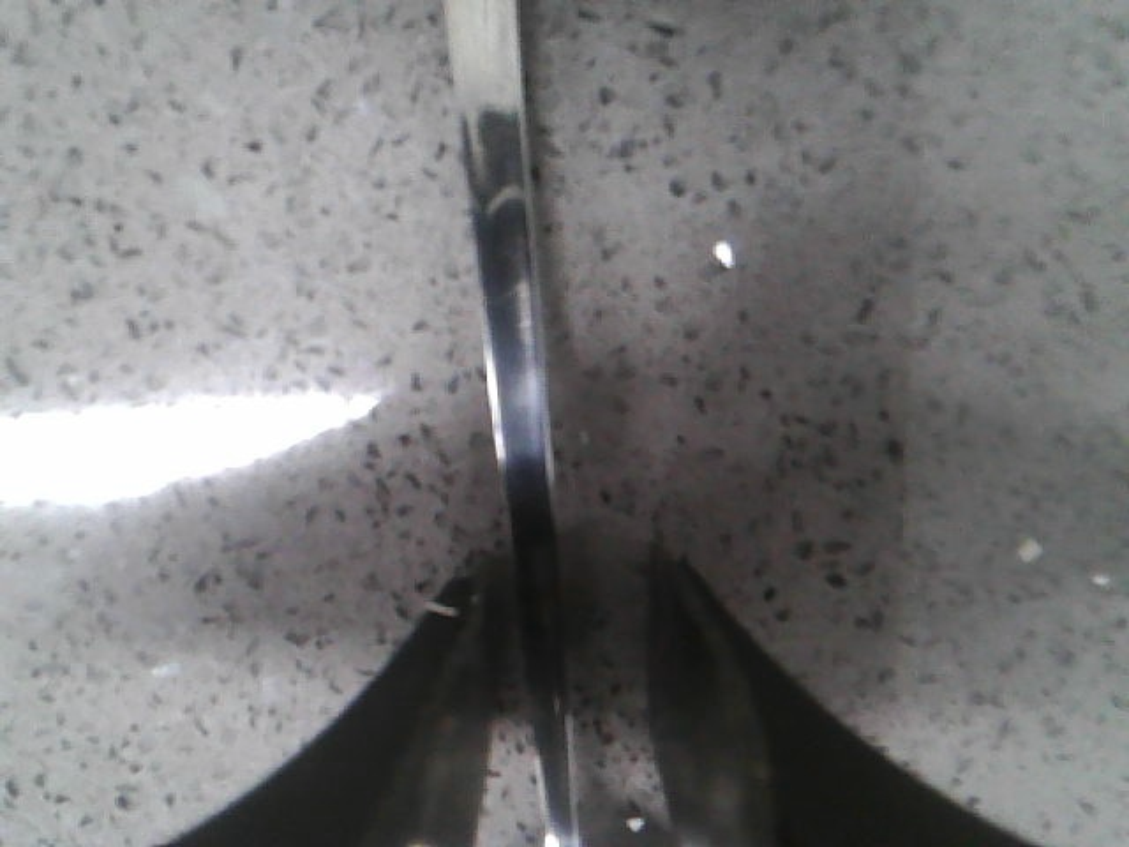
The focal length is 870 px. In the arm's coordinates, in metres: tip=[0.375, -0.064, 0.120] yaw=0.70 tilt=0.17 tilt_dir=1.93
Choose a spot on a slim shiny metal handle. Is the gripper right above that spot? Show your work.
Slim shiny metal handle: at (503, 267)
Going straight down, the gripper lands at: (576, 608)
Offset right in the picture ≈ -0.009 m
Offset up in the picture ≈ 0.050 m
Picture right, in the arm's axes = (cos(yaw), sin(yaw)) = (cos(0.70), sin(0.70)) = (0.765, 0.644)
Picture up, in the arm's axes = (-sin(yaw), cos(yaw)) = (-0.644, 0.765)
Move = offset right × picture right + offset up × picture up = -0.009 × (0.765, 0.644) + 0.050 × (-0.644, 0.765) = (-0.039, 0.032) m
New position = tip + move = (0.375, -0.064) + (-0.039, 0.032) = (0.336, -0.032) m
Distance to move = √((-0.039)² + 0.032²) = 0.050 m
Lined up (within 0.02 m)? 0.050 ≥ 0.02, so no
